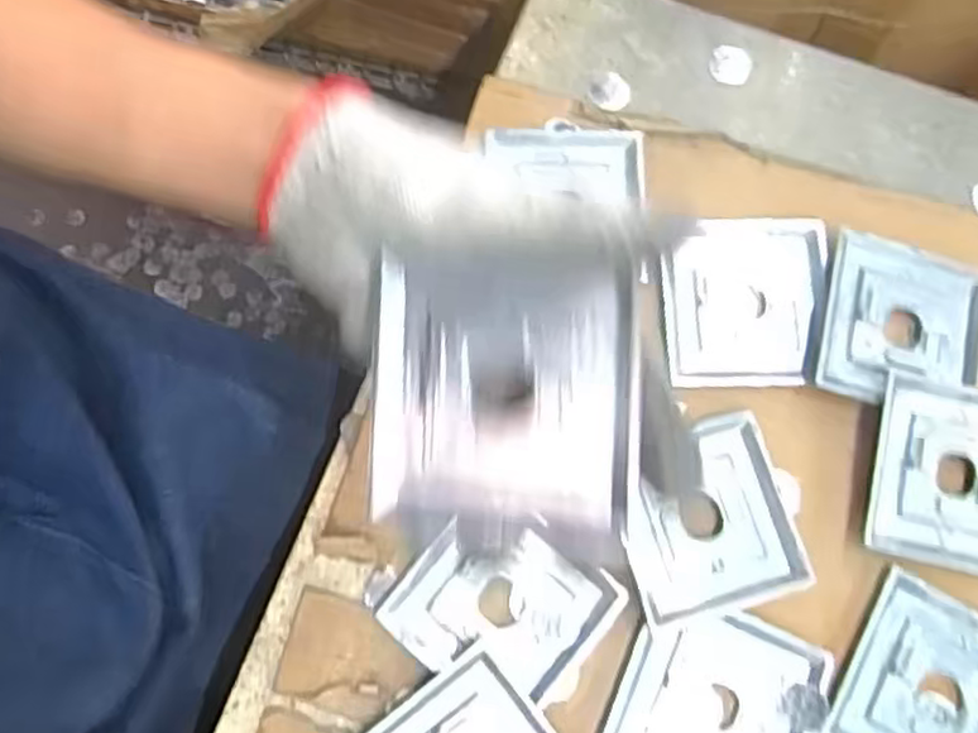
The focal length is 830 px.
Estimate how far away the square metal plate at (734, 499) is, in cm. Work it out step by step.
Opposite edges: (700, 422), (762, 605)
Actual size ≈ 9.8 cm
Apparent size = √((762 - 700)² + (605 - 422)²) = 193 px
Distance from the camera = focal length · actual size / apparent size = 830 · 9.8 / 193 = 42.1 cm
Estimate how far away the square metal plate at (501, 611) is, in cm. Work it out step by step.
Opposite edges: (389, 583), (569, 696)
Actual size ≈ 10.7 cm
Apparent size = √((569 - 389)² + (696 - 583)²) = 213 px
Distance from the camera = focal length · actual size / apparent size = 830 · 10.7 / 213 = 41.7 cm
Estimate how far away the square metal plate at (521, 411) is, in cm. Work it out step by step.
Opposite edges: (495, 257), (495, 546)
Actual size ≈ 9.7 cm
Apparent size = 546 - 257 = 289 px
Distance from the camera = focal length · actual size / apparent size = 830 · 9.7 / 289 = 27.9 cm
